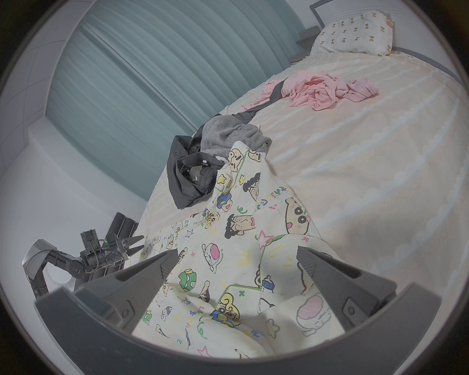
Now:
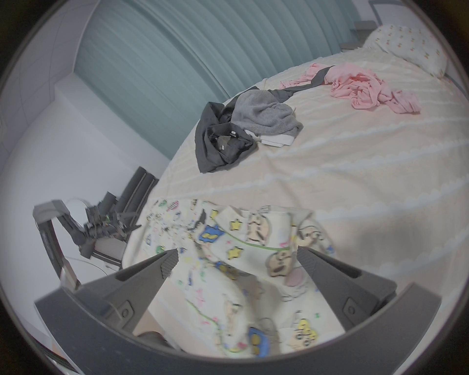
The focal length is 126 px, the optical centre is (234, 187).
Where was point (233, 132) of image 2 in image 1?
[204, 161]
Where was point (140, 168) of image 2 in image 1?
[118, 213]
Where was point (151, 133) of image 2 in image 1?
[124, 176]
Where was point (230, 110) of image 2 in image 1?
[198, 140]
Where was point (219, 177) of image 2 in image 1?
[198, 209]
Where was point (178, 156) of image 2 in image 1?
[154, 196]
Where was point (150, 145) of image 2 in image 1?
[125, 188]
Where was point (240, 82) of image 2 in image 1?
[204, 113]
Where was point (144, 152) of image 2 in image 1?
[120, 197]
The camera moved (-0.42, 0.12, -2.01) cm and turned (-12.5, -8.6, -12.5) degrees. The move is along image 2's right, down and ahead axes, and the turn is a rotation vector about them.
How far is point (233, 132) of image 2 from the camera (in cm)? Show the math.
In image 1: (204, 161)
Lens distortion: small
Without the rotation = (204, 161) rotated by (12.5, 8.6, 12.5) degrees = (232, 127)
Disparity in y = 127 − 132 = -5 px, too small to triangulate
Estimated depth ≈ 34.8 cm
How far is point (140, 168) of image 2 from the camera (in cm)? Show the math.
In image 1: (118, 213)
Lens distortion: too large to triangulate
Estimated depth ≈ 184.7 cm
